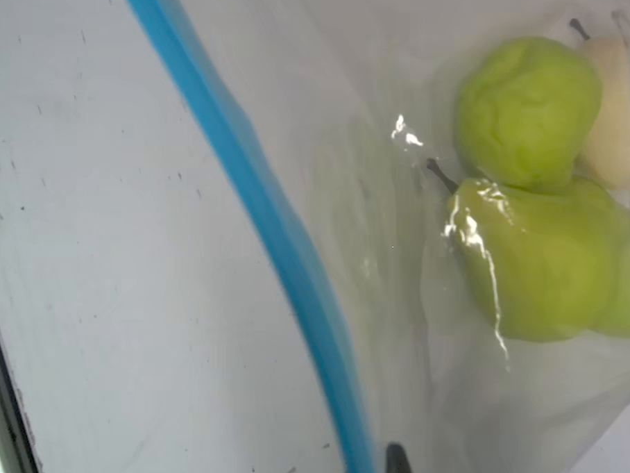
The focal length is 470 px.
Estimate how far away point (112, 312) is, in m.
0.189
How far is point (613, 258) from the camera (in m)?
0.240
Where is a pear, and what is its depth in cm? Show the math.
Position in the image: (529, 98)
Edge pixels: (496, 180), (553, 40)
Apparent size = √((553 − 496)² + (180 − 40)²) = 151 px
Real size ≈ 7.4 cm
Depth = focal length × real size ÷ apparent size = 470 × 7.4 ÷ 151 = 23.0 cm
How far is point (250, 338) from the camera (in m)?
0.212
